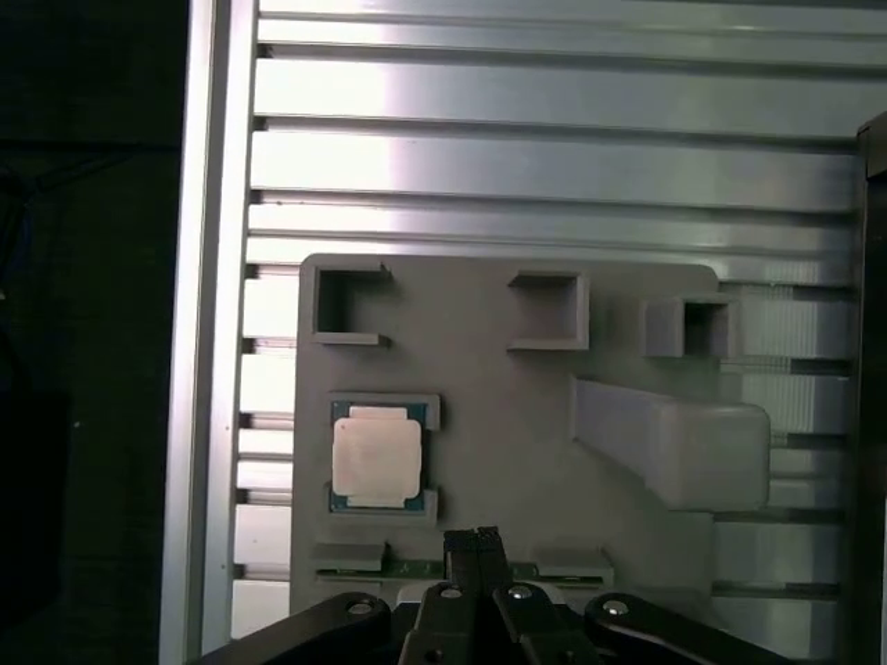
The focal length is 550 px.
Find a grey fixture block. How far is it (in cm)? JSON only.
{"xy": [700, 453], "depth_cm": 14.4}
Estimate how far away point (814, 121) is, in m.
0.293
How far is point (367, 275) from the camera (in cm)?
26.1
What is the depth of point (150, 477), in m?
1.130
